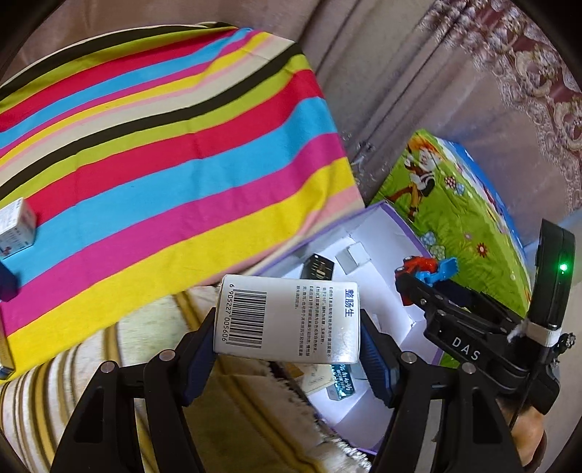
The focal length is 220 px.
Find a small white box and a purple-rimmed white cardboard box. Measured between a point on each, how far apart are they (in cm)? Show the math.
Small white box: pixel (294, 321), depth ≈ 9.6 cm
Purple-rimmed white cardboard box: pixel (360, 417), depth ≈ 23.7 cm
Gap across the image ≈ 22.4 cm
Depth gap = 23.7 - 9.6 = 14.1 cm
Total distance = √(gap across the image² + depth gap²) = √(22.4² + 14.1²) = 26.5 cm
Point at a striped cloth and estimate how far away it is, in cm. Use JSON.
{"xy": [166, 156], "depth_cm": 23.9}
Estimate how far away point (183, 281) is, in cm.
18.1
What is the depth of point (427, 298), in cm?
14.1
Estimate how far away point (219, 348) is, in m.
0.091
